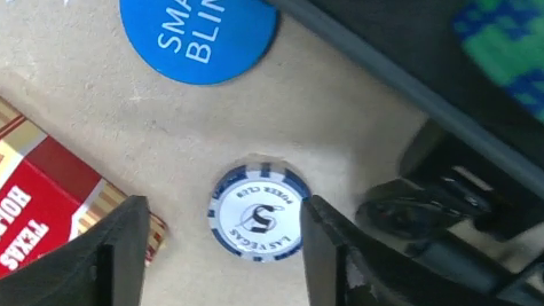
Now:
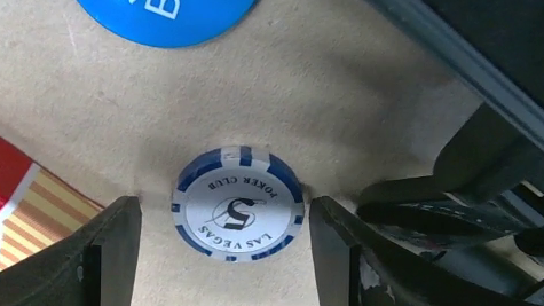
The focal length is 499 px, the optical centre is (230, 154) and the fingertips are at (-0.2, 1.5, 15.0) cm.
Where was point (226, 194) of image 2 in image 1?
[251, 201]
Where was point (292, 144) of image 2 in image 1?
[303, 160]
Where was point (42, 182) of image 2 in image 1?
[108, 192]
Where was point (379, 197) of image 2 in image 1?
[370, 197]
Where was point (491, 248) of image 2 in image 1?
[463, 238]
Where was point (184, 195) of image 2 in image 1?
[218, 202]
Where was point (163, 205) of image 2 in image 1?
[202, 212]
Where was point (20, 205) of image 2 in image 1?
[91, 207]
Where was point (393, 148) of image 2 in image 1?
[385, 162]
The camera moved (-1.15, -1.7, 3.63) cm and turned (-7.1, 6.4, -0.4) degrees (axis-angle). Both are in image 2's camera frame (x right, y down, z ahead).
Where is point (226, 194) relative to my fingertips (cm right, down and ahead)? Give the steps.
Match in image 1: (251, 201)
Lens distortion: small
Corrected for the turn = (251, 201) rotated by (7.1, -6.4, 0.4) degrees = (195, 139)
Disparity in y = 139 − 194 = -55 px
Pixels from centre = 139 − 154 = -15 px
Depth = (focal length × move down − pixels from centre × move ahead) / disparity = (499 × (-1.7) − (-15) × 3.63) / (-55) = (-848.3 − (-54.45)) / (-55) = -793.85 / (-55) = 14.4 cm
Right of the camera = (x − centre x) × depth / focal length = (226 − 230) × 14.4 / 499 = -0.1 cm
Down from the camera = (y − centre y) × depth / focal length = (194 − 154) × 14.4 / 499 = 1.2 cm
From the fingertips = (right, down, depth) − fingertips = (-0.1, 1.2, 14.4) − (-0.2, 1.5, 15.0) = (0.1, -0.3, -0.6) cm
Between the fingers? yes
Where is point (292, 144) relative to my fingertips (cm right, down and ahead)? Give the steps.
Match in image 1: (303, 160)
Lens distortion: small
Corrected for the turn = (303, 160) rotated by (7.1, -6.4, 0.4) degrees = (247, 98)
Disparity in y = 98 − 144 = -46 px
Pixels from centre = 98 − 154 = -56 px
Depth = (focal length × move down − pixels from centre × move ahead) / disparity = (499 × (-1.7) − (-56) × 3.63) / (-46) = (-848.3 − (-203.28)) / (-46) = -645.02 / (-46) = 14.0 cm
Right of the camera = (x − centre x) × depth / focal length = (292 − 230) × 14.0 / 499 = 1.7 cm
Down from the camera = (y − centre y) × depth / focal length = (144 − 154) × 14.0 / 499 = -0.3 cm
From the fingertips = (right, down, depth) − fingertips = (1.7, -0.3, 14.0) − (-0.2, 1.5, 15.0) = (1.9, -1.8, -1.0) cm
Between the fingers? no
